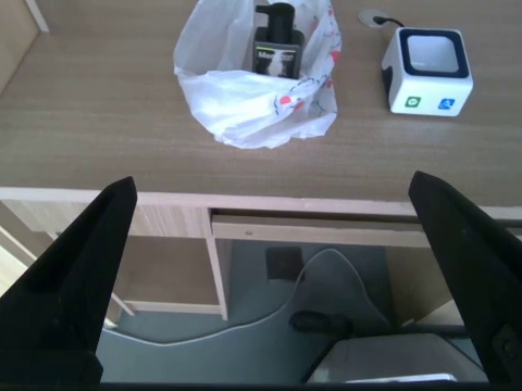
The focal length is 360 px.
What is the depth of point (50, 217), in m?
0.53
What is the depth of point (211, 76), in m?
0.42
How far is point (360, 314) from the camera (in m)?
1.06
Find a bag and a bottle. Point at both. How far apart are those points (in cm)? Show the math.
Bag: at (256, 109), depth ≈ 43.0 cm
Bottle: at (277, 43), depth ≈ 43.7 cm
Offset across the image ≈ 8.7 cm
Depth offset = 43.7 − 43.0 = 0.7 cm
Total distance = √(offset across the image² + depth offset²) = √(8.7² + 0.7²) = 8.7 cm
